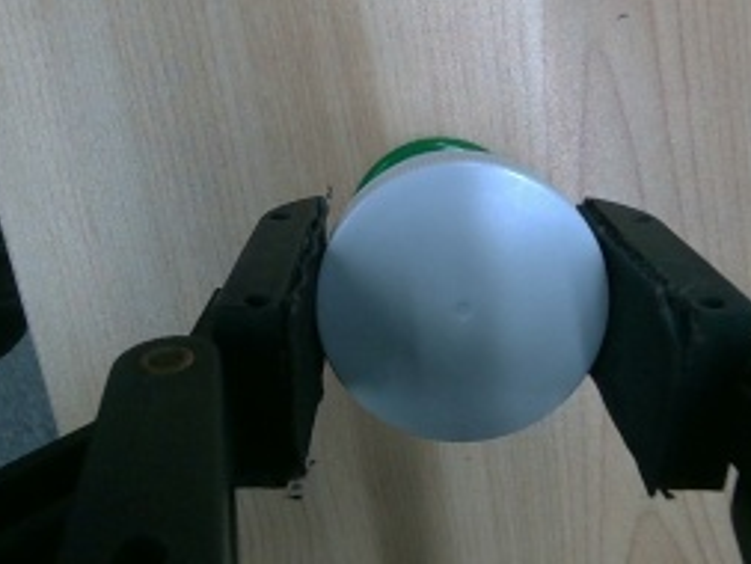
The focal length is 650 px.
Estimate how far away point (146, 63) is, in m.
0.135
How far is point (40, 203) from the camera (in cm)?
14.0
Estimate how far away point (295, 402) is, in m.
0.076
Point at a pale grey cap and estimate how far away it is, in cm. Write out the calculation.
Location: (458, 328)
Edges: (333, 234), (593, 364)
Size in pixels = sqrt((593 - 333)**2 + (364 - 234)**2) = 291 px
Physical size ~ 3.9 cm
Depth = focal length * physical size / size in pixels = 650 * 3.9 / 291 = 8.7 cm
